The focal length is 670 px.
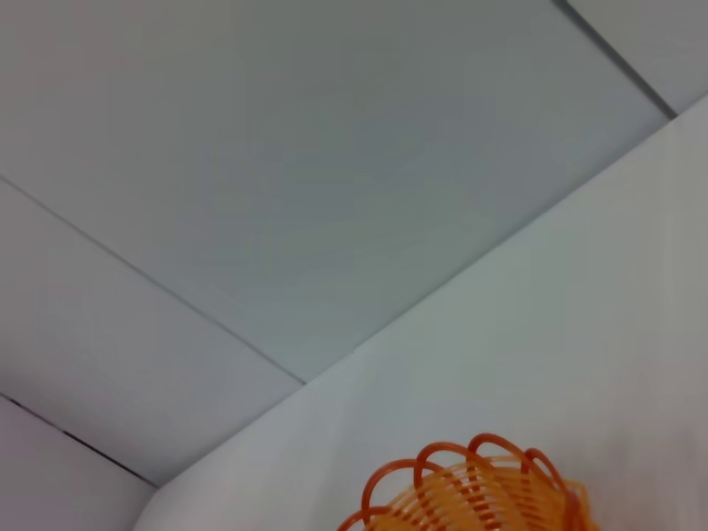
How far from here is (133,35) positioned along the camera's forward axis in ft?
1.482

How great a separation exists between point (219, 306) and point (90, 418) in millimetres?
316

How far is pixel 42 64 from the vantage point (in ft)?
1.597

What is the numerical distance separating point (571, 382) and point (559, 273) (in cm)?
9.1

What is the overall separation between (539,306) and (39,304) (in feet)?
1.700

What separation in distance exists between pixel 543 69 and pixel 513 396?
7.57 inches

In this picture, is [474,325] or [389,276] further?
[389,276]

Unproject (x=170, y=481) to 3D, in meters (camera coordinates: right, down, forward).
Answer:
(-0.249, 0.281, 0.884)

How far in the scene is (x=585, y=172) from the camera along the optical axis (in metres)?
0.436

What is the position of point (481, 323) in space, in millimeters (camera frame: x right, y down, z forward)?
(79, 37, 442)

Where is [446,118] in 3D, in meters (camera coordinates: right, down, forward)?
(0.055, -0.096, 0.434)

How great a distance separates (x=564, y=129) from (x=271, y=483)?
37.7 centimetres

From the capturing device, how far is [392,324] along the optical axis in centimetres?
57.6

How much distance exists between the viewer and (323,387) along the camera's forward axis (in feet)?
2.056

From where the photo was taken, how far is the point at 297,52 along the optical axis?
16.83 inches

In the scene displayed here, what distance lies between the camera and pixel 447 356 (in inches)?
17.85

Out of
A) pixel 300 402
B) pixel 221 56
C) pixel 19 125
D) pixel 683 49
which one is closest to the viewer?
pixel 683 49

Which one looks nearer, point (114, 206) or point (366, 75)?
point (366, 75)

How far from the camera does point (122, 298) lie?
642 millimetres

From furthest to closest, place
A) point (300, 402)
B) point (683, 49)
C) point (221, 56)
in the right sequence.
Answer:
point (300, 402)
point (221, 56)
point (683, 49)

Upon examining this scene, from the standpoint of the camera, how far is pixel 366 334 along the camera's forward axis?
58.8 cm

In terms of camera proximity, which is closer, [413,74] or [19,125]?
[413,74]

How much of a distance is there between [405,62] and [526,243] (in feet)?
0.484
